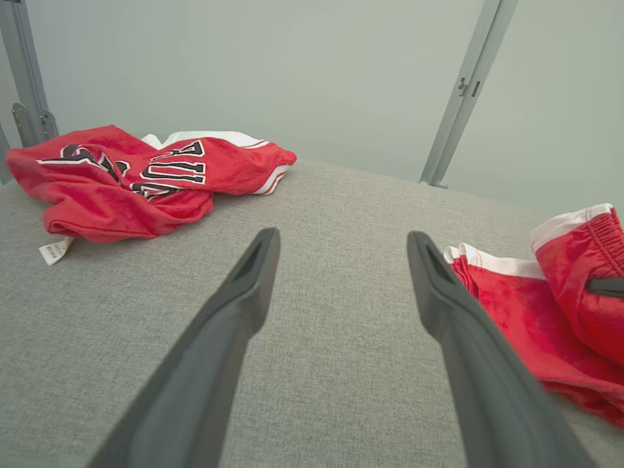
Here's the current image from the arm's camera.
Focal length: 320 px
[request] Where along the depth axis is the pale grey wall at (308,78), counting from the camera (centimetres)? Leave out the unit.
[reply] 67.0
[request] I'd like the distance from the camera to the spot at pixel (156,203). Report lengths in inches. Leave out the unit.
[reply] 11.2
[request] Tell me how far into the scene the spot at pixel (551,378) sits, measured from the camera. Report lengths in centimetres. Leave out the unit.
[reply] 19.4
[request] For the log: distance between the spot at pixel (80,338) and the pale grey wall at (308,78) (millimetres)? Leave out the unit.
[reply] 628
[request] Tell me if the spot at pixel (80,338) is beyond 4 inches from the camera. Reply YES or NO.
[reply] YES
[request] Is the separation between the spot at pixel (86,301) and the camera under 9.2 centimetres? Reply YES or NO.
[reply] NO
